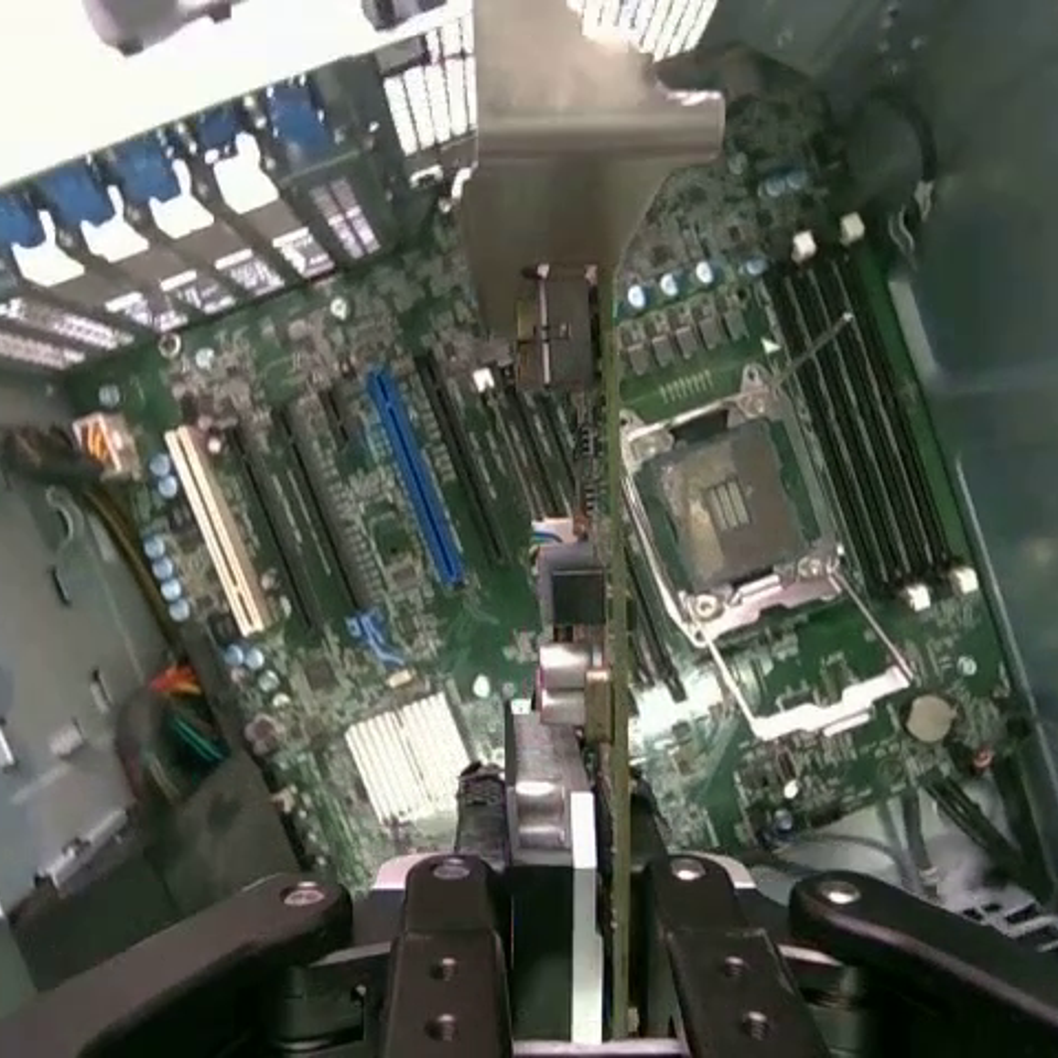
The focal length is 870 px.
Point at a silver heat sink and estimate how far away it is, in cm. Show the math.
Location: (411, 761)
Endpoints: (392, 710), (435, 819)
Apparent span = √((435 - 392)² + (819 - 710)²) = 117 px
Physical span ≈ 4.9 cm
Distance from the camera = focal length × physical span / apparent span = 870 × 4.9 / 117 = 36.4 cm
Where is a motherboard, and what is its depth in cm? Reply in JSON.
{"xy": [406, 508], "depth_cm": 35.5}
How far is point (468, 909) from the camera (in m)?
0.095
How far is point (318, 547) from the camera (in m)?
0.353
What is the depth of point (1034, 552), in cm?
31.9
